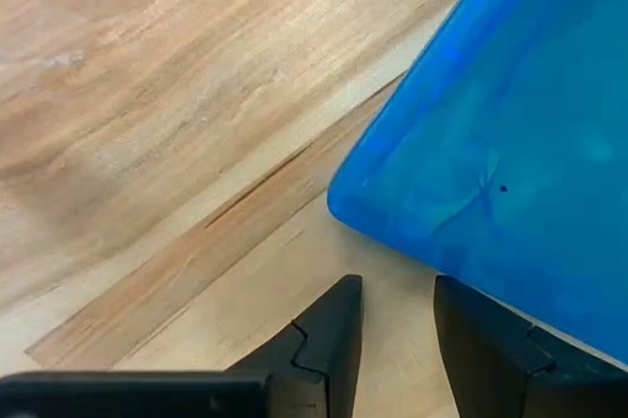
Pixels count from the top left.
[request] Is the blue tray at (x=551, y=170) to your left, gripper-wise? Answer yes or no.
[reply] no
